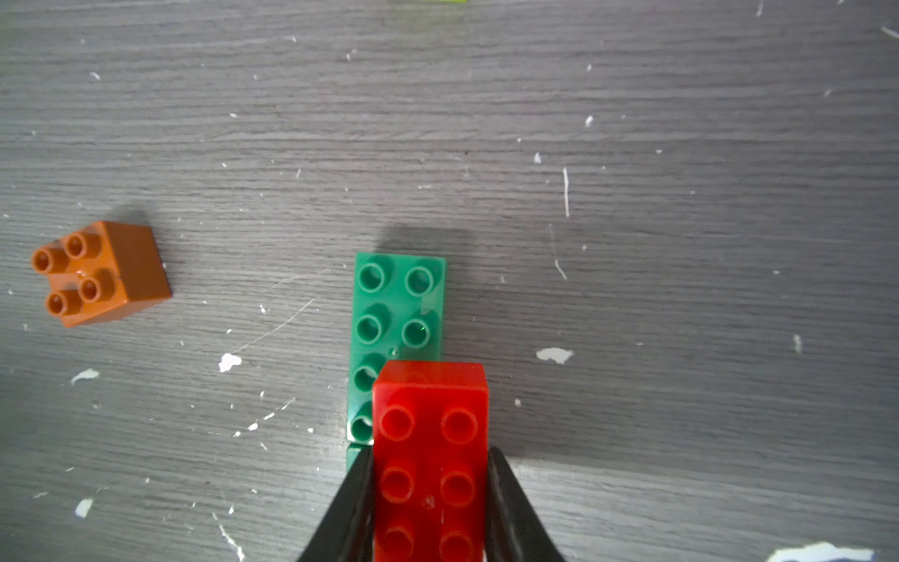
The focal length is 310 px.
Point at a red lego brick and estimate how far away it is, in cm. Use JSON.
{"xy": [429, 399], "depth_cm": 8.2}
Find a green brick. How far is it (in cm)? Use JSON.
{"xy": [398, 285], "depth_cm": 10.0}
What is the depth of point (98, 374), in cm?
13.8
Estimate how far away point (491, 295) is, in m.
0.113
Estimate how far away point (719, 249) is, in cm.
10.3
